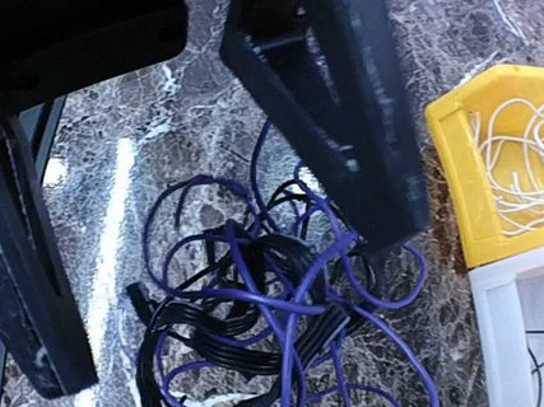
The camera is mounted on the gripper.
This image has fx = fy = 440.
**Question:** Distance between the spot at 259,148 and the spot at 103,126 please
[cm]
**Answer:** About 11.9 cm

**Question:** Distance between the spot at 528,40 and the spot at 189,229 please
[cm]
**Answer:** About 38.7 cm

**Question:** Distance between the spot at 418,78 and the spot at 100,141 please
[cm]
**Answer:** About 26.2 cm

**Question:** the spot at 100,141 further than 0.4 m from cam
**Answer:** No

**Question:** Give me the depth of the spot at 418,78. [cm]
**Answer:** About 34.6 cm

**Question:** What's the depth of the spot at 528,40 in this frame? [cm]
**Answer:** About 38.2 cm

